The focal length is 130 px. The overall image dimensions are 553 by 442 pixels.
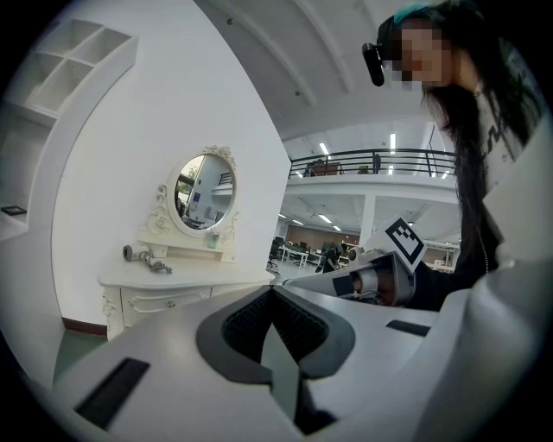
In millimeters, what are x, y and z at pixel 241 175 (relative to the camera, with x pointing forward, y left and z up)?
(1064, 284, 383)

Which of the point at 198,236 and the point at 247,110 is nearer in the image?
the point at 198,236

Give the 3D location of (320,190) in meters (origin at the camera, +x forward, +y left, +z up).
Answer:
(3.158, -1.173, 0.764)

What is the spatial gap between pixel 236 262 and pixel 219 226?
12.01 inches

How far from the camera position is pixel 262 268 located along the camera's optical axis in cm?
141.9

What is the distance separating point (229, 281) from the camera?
625mm

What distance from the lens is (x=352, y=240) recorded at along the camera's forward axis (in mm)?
5746

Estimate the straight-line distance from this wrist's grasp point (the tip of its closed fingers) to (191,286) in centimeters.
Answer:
55.0

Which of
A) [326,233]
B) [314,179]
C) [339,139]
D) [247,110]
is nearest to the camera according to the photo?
[247,110]

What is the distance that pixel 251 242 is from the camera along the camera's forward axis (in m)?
1.247

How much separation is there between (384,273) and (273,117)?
5.526m

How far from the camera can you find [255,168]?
3.860ft

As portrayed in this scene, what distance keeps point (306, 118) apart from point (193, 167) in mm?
4673

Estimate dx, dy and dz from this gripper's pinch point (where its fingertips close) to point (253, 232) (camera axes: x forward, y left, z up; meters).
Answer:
(1.140, 0.213, -0.066)

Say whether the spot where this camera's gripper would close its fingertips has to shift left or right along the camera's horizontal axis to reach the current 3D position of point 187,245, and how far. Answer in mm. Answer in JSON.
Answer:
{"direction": "left", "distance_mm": 565}

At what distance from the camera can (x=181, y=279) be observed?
0.462 metres

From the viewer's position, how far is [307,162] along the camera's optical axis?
3.869 metres

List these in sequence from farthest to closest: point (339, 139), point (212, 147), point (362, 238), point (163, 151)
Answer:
point (339, 139) → point (362, 238) → point (212, 147) → point (163, 151)

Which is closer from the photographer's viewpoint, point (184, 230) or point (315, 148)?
point (184, 230)

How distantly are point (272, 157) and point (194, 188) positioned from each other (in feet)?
2.908

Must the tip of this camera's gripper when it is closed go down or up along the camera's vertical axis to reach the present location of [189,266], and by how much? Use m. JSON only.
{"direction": "down", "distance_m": 0.207}

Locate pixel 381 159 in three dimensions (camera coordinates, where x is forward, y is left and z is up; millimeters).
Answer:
(2732, -2864, 1645)

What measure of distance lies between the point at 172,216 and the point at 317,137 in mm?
5516

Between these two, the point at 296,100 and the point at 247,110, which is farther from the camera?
the point at 296,100

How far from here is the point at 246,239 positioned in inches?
46.76

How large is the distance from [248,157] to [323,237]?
6203mm

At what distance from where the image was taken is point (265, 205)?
52.93 inches
